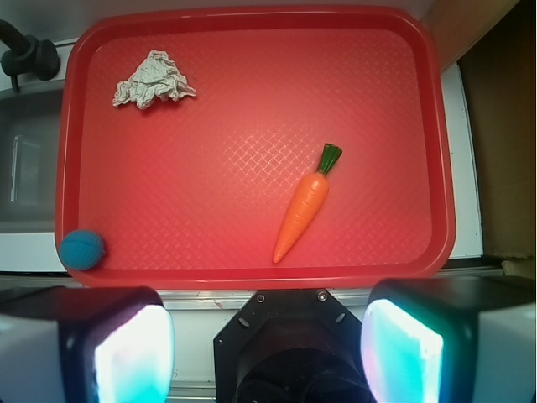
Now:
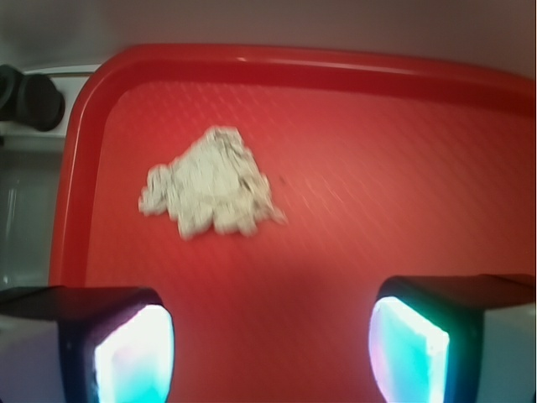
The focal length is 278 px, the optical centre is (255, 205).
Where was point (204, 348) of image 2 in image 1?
[159, 180]
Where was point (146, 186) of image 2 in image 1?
[117, 92]
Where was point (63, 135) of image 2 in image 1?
[61, 77]
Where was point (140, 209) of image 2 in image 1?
[114, 104]
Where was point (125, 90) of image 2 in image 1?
[100, 45]
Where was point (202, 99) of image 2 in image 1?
[146, 44]
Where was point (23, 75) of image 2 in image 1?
[39, 41]
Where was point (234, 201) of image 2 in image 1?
[165, 80]
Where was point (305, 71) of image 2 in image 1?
[201, 21]
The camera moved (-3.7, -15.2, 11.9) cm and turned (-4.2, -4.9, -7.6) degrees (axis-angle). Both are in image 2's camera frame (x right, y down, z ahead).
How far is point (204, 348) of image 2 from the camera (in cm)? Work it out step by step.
In image 1: (159, 180)
Lens distortion: small
Without the rotation = (159, 180) rotated by (4.2, 4.9, 7.6) degrees = (189, 149)
Disparity in y = 149 - 348 = -199 px
Pixels from centre = 149 - 205 = -56 px
Depth = (focal length * move down - pixels from centre * move ahead) / disparity = (278 * (-15.2) - (-56) * 11.9) / (-199) = (-4225.6 - (-666.4)) / (-199) = -3559.2 / (-199) = 17.9 cm
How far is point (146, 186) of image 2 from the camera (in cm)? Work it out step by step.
In image 1: (117, 92)
Lens distortion: small
Without the rotation = (117, 92) rotated by (4.2, 4.9, 7.6) degrees = (158, 56)
Disparity in y = 56 - 186 = -130 px
Pixels from centre = 56 - 205 = -149 px
Depth = (focal length * move down - pixels from centre * move ahead) / disparity = (278 * (-15.2) - (-149) * 11.9) / (-130) = (-4225.6 - (-1773.1)) / (-130) = -2452.5 / (-130) = 18.9 cm
